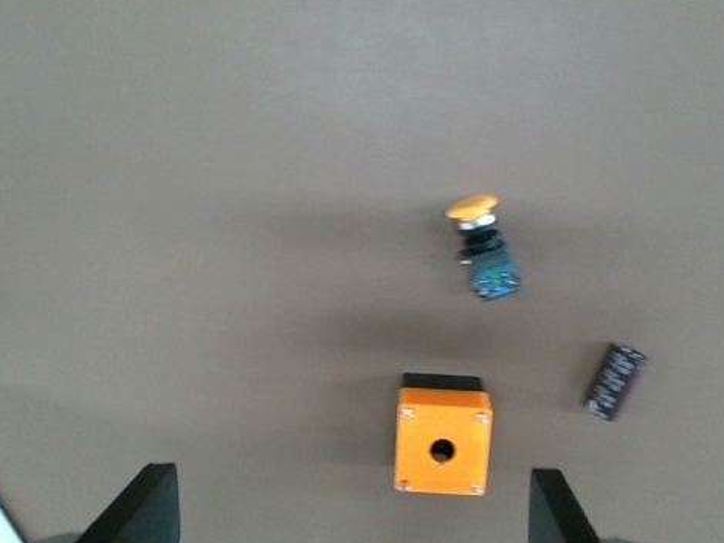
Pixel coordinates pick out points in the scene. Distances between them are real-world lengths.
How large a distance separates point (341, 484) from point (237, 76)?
375 mm

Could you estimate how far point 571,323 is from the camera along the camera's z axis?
50.9 cm

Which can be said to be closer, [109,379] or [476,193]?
[476,193]

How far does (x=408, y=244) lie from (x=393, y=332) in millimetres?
80

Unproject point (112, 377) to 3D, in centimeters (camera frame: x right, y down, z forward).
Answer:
(-22.7, 9.7, 56.2)

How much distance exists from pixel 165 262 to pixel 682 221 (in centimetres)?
43.9

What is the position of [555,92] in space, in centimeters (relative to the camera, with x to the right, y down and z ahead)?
(15.4, -14.2, 46.4)

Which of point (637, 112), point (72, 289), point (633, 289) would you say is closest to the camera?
point (637, 112)

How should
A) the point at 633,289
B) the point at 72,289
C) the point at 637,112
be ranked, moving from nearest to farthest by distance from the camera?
the point at 637,112 → the point at 633,289 → the point at 72,289

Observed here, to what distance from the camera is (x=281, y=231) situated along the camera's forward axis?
513 mm

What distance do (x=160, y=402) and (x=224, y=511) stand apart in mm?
124

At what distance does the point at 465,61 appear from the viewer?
1.523ft

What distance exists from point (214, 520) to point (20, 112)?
406mm

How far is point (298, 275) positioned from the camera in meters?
0.521

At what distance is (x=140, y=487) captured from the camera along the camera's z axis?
0.457 feet

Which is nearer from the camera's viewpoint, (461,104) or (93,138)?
(461,104)

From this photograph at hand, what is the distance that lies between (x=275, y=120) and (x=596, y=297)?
12.07 inches

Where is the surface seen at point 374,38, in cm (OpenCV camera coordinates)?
(1.0, -18.3, 46.7)

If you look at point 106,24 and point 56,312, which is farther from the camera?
point 56,312

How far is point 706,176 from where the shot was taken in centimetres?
46.8

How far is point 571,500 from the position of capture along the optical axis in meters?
0.126

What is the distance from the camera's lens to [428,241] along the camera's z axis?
1.651ft

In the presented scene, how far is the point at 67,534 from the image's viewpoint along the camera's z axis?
603 mm
